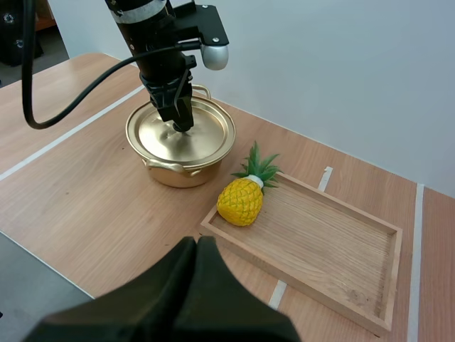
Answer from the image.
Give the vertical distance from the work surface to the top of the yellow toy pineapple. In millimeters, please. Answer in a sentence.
It reaches 66 mm.
